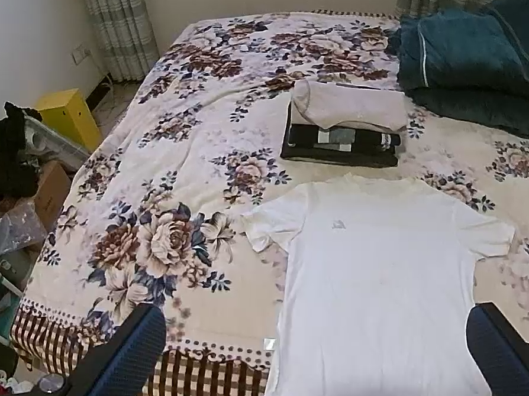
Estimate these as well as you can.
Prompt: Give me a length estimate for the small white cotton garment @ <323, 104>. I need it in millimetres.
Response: I make the small white cotton garment @ <323, 104> about 318 mm.

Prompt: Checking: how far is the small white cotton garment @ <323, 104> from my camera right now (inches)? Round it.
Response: I'd say 37 in.

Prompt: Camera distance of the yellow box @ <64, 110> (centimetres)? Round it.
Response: It's about 152 cm away.

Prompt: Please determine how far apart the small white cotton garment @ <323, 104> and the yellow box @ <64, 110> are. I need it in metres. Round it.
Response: ~1.46 m

